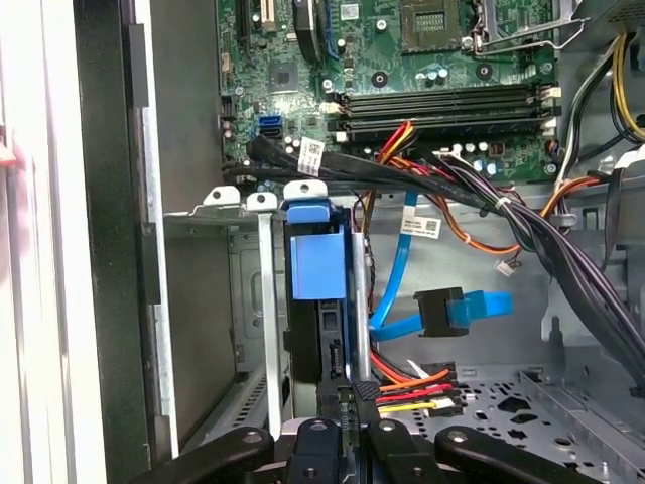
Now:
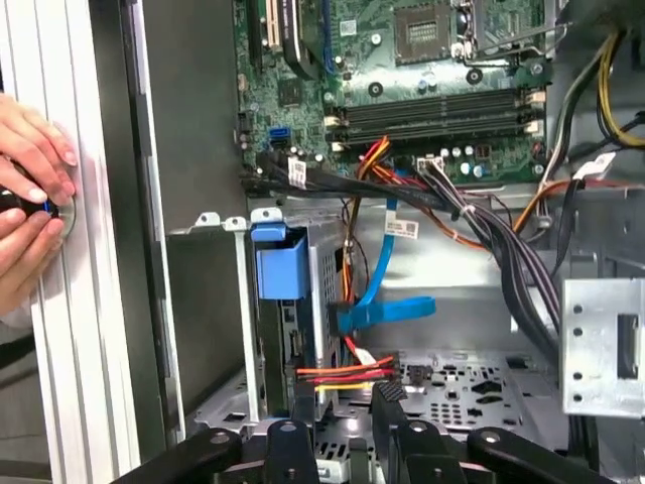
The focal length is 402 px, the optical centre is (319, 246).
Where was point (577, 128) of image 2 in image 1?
[584, 129]
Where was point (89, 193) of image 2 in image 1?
[15, 190]
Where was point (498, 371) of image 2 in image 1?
[514, 386]
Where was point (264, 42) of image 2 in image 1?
[255, 19]
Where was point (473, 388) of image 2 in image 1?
[499, 407]
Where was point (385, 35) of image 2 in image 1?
[390, 22]
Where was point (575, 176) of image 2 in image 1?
[618, 166]
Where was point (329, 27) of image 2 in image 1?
[329, 9]
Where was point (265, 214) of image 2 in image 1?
[304, 188]
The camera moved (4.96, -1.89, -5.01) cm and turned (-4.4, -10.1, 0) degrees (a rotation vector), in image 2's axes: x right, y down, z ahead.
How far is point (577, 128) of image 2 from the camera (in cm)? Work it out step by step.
Same point in image 1: (584, 129)
Lens distortion: small
Without the rotation = (584, 129) rotated by (4.4, 10.1, 0) degrees = (711, 74)
Disparity in x = 711 − 577 = 134 px
Pixels from centre = 711 − 319 = 392 px
Depth = (focal length × move right − pixels from centre × move ahead) / disparity = (402 × 4.96 − 392 × (-5.01)) / 134 = (1993.92 − (-1963.92)) / 134 = 3957.84 / 134 = 29.5 cm
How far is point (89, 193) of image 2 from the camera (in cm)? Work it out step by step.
Same point in image 1: (15, 190)
Lens distortion: small
Without the rotation = (15, 190) rotated by (4.4, 10.1, 0) degrees = (111, 166)
Disparity in y = 166 − 193 = -27 px
Pixels from centre = 166 − 246 = -80 px
Depth = (focal length × move down − pixels from centre × move ahead) / disparity = (402 × (-1.89) − (-80) × (-5.01)) / (-27) = (-759.78 − 400.8) / (-27) = -1160.58 / (-27) = 43.0 cm
